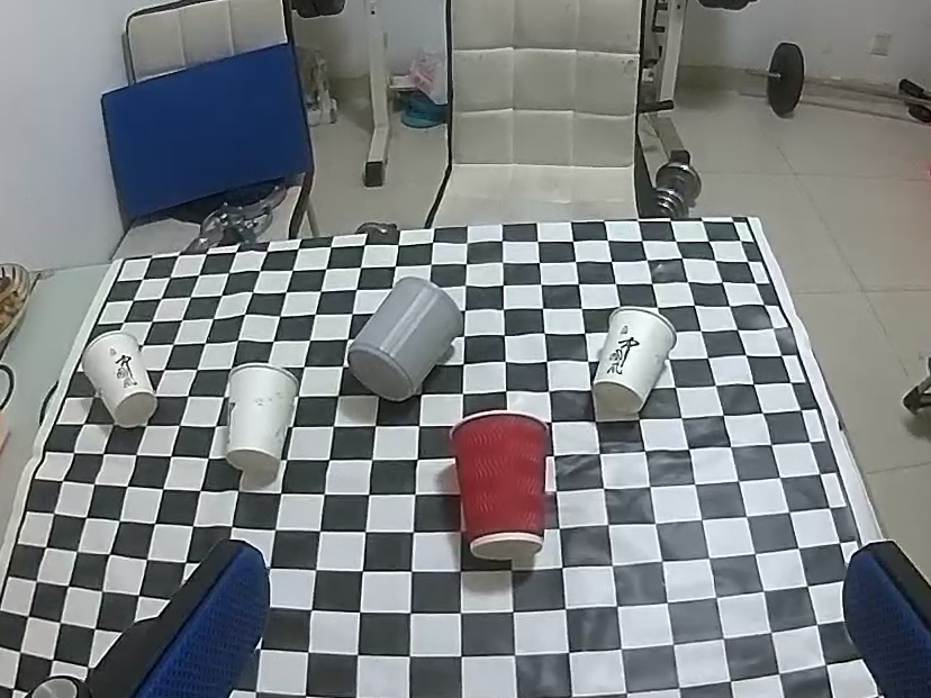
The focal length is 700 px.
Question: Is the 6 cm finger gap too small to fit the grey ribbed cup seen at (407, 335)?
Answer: Yep

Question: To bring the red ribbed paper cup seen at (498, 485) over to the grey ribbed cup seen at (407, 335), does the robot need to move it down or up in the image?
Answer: up

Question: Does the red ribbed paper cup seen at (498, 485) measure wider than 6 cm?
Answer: Yep

